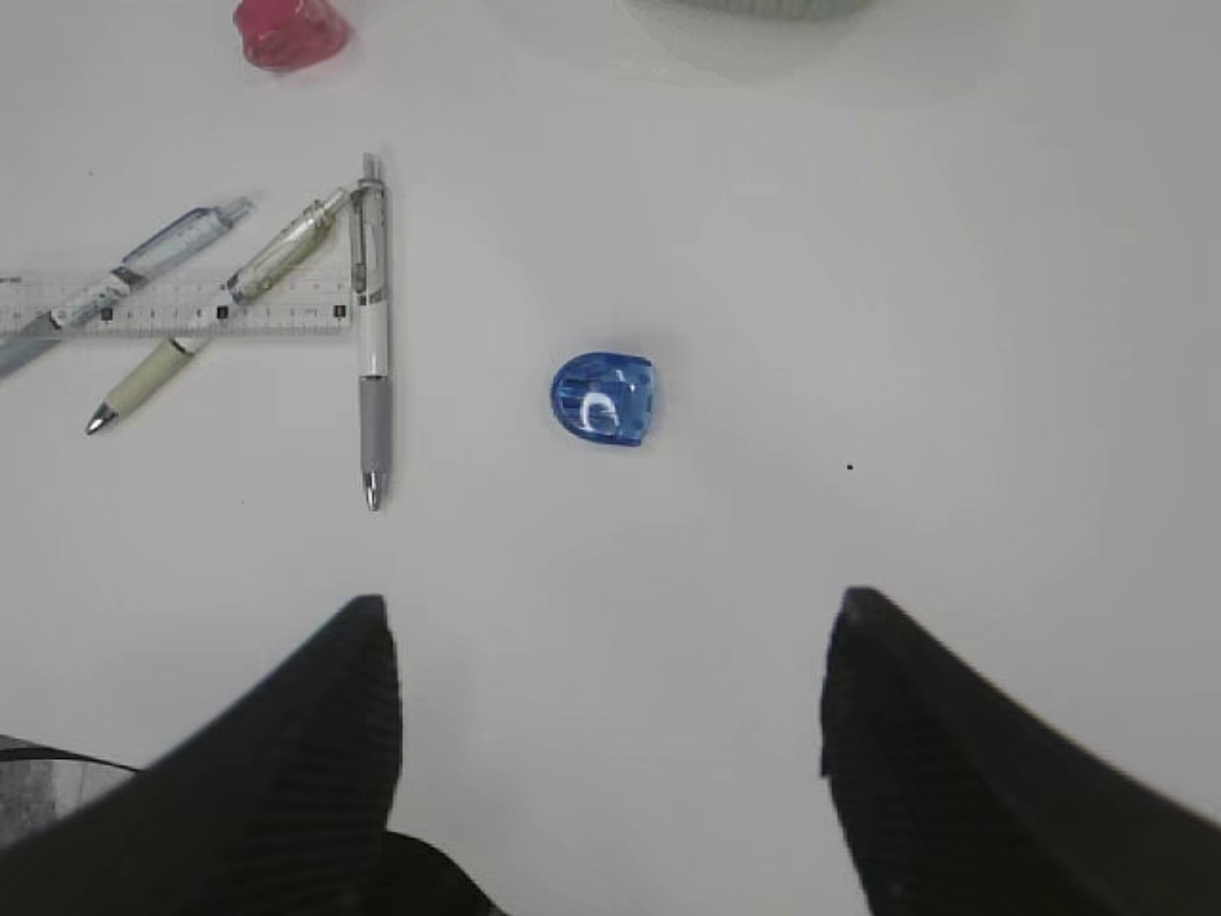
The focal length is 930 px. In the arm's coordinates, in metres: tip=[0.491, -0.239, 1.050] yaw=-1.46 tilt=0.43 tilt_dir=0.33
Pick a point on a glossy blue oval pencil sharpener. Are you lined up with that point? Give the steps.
Glossy blue oval pencil sharpener: at (600, 390)
Where the gripper would land: (659, 476)
Error right in the picture: about -0.022 m
Error up in the picture: about 0.036 m
Picture right, in the arm's axes = (cos(yaw), sin(yaw)) = (cos(-1.46), sin(-1.46)) = (0.111, -0.994)
Picture up, in the arm's axes = (-sin(yaw), cos(yaw)) = (0.994, 0.111)
Move = error right * picture right + error up * picture up = -0.022 * (0.111, -0.994) + 0.036 * (0.994, 0.111) = (0.033, 0.026) m
Goal = tip + move = (0.491, -0.239) + (0.033, 0.026) = (0.524, -0.213) m
Distance to move = sqrt(0.033^2 + 0.026^2) = 0.042 m
Lined up (within 0.02 m)? 0.042 >= 0.02, so no
